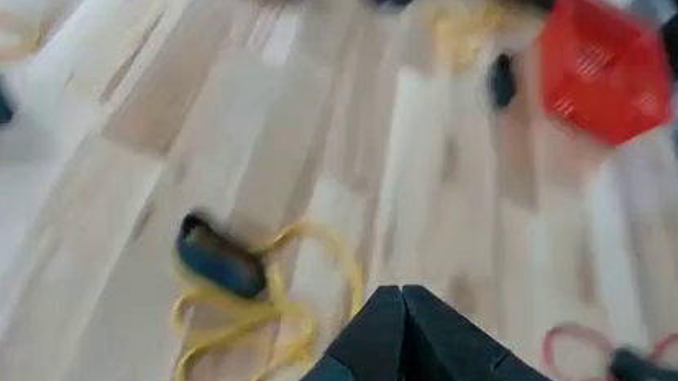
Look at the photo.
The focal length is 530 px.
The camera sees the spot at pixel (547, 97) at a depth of 48 cm.
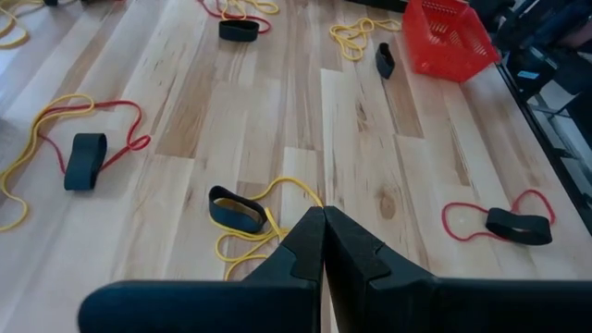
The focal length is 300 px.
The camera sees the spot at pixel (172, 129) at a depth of 31 cm.
